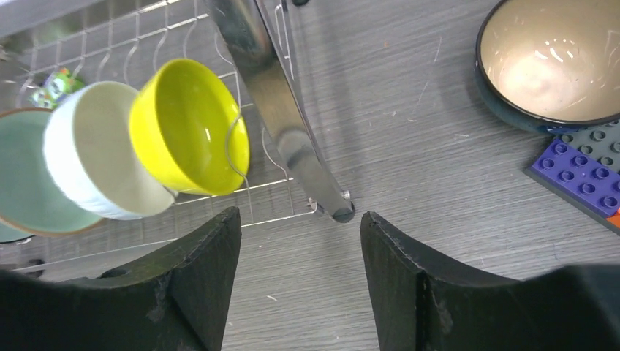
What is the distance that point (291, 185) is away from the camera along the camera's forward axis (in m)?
0.33

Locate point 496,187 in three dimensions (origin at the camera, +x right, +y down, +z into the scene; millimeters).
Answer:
(168, 7, 277)

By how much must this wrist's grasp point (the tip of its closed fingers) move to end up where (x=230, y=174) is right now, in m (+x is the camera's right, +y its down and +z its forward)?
(-0.064, -0.023, 0.134)

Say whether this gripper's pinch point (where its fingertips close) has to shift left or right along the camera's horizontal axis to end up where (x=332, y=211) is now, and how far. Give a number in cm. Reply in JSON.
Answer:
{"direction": "right", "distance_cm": 2.5}

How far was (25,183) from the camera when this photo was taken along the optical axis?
0.880 feet

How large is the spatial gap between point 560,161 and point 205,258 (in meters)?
0.29

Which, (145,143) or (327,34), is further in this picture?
(327,34)

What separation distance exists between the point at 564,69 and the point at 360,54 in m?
0.18

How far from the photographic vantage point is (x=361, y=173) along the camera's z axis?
310 millimetres

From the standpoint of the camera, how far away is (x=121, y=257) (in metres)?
0.35

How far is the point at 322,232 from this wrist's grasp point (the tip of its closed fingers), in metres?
0.16

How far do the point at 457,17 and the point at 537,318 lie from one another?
1.181 feet

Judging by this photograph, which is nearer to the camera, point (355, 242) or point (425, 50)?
point (355, 242)

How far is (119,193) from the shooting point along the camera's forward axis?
0.24 meters

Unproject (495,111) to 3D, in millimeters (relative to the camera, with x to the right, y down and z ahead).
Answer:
(152, -54, 251)

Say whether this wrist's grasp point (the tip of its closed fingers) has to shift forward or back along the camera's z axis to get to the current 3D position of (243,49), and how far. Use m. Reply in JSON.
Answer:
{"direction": "back", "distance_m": 0.028}

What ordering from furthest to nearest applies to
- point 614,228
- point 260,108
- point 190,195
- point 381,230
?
point 190,195, point 614,228, point 260,108, point 381,230

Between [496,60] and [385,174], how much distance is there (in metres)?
0.14

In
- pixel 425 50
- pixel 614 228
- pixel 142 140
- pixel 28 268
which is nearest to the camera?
pixel 142 140

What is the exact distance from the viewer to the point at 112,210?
239mm

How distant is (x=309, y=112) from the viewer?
0.34m

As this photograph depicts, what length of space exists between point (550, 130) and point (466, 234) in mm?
103

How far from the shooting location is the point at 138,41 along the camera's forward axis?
42.8 cm

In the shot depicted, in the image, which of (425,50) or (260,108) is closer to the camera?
(260,108)

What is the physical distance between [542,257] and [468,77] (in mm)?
175

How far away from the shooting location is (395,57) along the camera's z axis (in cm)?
33.0

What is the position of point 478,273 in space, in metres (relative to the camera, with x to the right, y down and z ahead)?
(0.041, 0.023, 0.075)
